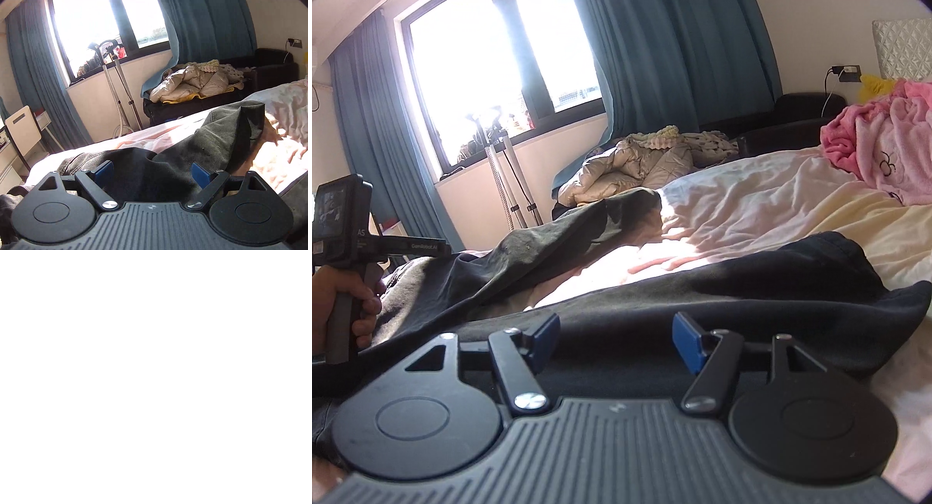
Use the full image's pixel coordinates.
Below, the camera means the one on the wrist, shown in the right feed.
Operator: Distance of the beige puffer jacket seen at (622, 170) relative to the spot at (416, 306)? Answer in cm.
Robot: 102.9 centimeters
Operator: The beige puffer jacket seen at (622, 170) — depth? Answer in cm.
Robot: 125.0 centimeters
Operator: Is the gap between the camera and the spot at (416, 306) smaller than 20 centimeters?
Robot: No
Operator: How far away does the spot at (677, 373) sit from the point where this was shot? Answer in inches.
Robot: 8.2 inches
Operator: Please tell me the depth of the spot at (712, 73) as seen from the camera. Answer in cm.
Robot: 145.4 centimeters
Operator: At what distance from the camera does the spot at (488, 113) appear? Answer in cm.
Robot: 119.5 centimeters
